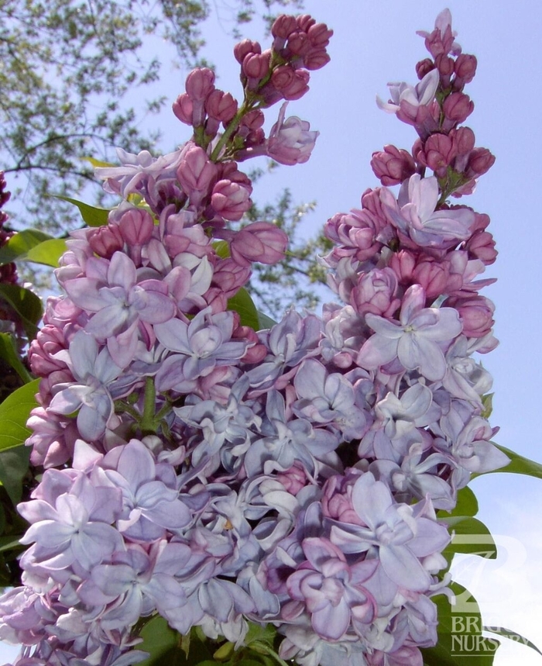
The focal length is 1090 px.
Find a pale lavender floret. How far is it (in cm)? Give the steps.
Location: (392, 534)
Edge pixels: (351, 497), (430, 579)
Size in pixels = √((430 − 351)² + (579 − 497)²) = 114 px
Physical size ≈ 2.3 cm
Distance = focal length × physical size ÷ size in pixels = 1090 × 2.3 ÷ 114 = 22.0 cm
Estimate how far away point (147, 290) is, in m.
0.22
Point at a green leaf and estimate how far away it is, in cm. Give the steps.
Location: (88, 212)
Edge pixels: (56, 194), (107, 222)
Size in pixels = √((107 − 56)² + (222 − 194)²) = 58 px
Physical size ≈ 1.7 cm
Distance = focal length × physical size ÷ size in pixels = 1090 × 1.7 ÷ 58 = 31.9 cm
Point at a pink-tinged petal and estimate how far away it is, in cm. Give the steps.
Location: (371, 500)
Edge pixels: (366, 472), (375, 528)
Size in pixels = √((375 − 366)² + (528 − 472)²) = 57 px
Physical size ≈ 1.1 cm
Distance = focal length × physical size ÷ size in pixels = 1090 × 1.1 ÷ 57 = 21.0 cm
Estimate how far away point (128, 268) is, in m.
0.22
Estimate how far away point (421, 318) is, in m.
0.22
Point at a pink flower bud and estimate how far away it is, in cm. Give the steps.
Location: (290, 139)
Edge pixels: (286, 103), (291, 164)
Size in pixels = √((291 − 286)² + (164 − 103)²) = 61 px
Physical size ≈ 1.4 cm
Distance = focal length × physical size ÷ size in pixels = 1090 × 1.4 ÷ 61 = 25.0 cm
